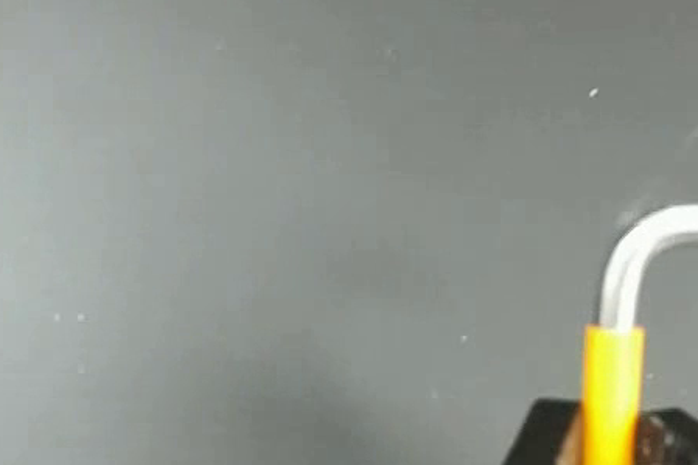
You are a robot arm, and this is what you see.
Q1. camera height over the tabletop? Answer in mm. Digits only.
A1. 256

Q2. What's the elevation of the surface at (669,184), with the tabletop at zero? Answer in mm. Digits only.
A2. 0

